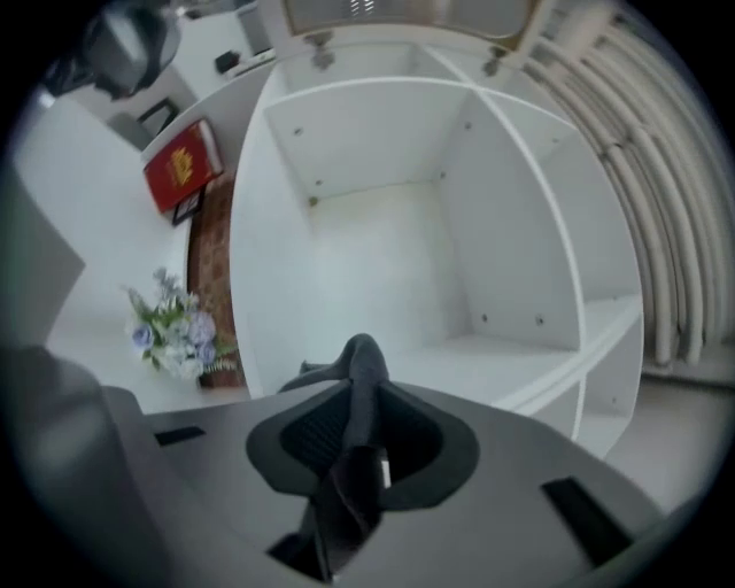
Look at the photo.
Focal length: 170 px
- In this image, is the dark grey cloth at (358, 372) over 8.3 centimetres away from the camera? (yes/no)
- Yes.
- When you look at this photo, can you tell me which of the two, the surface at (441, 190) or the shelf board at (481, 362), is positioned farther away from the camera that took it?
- The surface at (441, 190).
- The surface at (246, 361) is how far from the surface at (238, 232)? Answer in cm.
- 11.0 centimetres.
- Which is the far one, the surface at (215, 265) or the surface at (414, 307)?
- The surface at (215, 265).
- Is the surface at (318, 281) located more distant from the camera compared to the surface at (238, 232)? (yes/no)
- Yes.
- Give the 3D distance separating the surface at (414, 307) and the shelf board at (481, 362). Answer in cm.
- 18.2 centimetres.
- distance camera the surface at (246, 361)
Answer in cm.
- 11.6 centimetres.
